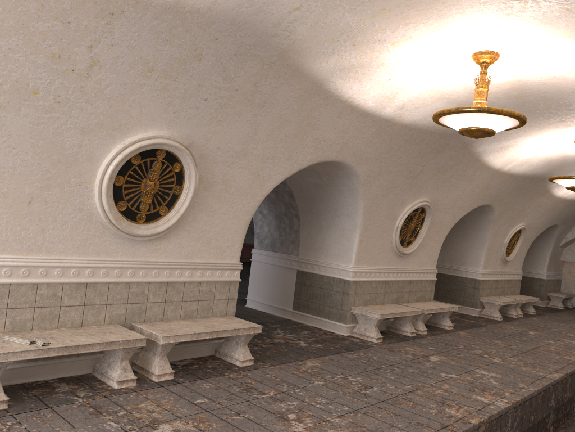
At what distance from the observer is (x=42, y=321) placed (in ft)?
16.2

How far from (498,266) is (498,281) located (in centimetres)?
44

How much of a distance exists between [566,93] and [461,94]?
1308 millimetres

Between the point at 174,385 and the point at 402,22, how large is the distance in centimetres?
441

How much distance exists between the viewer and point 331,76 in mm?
5845

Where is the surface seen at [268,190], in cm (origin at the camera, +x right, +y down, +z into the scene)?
(-26, -35, 683)

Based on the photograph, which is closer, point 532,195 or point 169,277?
point 169,277

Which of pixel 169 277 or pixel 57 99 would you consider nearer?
pixel 57 99

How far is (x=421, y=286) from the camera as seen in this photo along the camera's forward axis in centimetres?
1078

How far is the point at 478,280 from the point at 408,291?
3889mm

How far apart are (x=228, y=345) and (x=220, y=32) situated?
3.81 metres

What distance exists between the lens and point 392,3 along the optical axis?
4651mm

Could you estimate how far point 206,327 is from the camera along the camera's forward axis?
5881 mm

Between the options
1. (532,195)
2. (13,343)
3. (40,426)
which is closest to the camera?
(40,426)

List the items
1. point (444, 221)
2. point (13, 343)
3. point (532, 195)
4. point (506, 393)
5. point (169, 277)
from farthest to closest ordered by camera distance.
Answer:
point (532, 195), point (444, 221), point (506, 393), point (169, 277), point (13, 343)

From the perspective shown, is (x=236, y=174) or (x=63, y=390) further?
(x=236, y=174)

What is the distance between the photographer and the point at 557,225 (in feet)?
53.9

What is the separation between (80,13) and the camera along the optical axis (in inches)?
159

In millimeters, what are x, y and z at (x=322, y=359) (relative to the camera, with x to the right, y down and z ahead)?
(495, 2017, 7028)

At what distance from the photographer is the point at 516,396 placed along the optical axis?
6.33 meters

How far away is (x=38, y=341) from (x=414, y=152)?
20.4 ft

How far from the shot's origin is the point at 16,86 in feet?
13.8

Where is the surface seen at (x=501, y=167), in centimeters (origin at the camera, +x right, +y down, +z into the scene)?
(447, -100, 1040)
